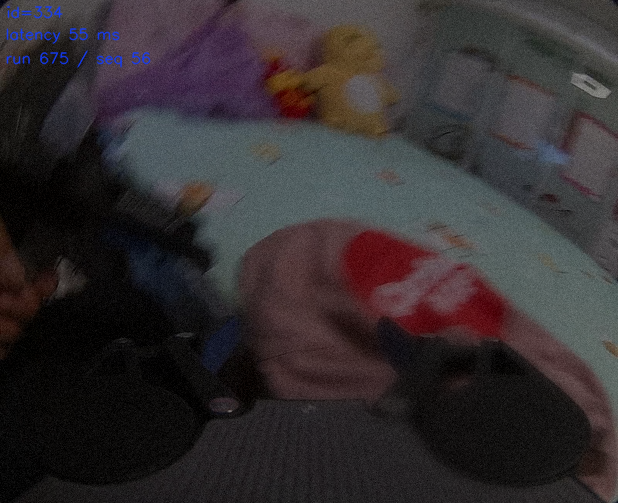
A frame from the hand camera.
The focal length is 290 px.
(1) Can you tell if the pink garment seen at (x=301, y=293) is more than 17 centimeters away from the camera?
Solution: Yes.
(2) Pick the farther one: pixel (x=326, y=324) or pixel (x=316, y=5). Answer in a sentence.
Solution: Pixel (x=316, y=5) is further.
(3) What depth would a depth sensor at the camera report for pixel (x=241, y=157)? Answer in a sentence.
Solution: It's about 60.7 centimeters away.
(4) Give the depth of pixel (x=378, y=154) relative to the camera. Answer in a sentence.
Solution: Pixel (x=378, y=154) sits about 105.0 centimeters away.
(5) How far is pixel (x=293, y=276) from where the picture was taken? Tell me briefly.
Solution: Looks like 27.9 centimeters.
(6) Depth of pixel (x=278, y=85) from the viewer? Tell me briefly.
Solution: Depth: 102.7 centimeters.
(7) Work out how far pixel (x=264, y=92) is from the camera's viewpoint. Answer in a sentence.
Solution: It's roughly 100.1 centimeters from the lens.
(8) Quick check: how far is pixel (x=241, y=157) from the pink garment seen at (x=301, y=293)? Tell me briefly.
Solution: About 44.8 centimeters apart.
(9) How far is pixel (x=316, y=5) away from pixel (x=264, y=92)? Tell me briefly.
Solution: 79.0 centimeters
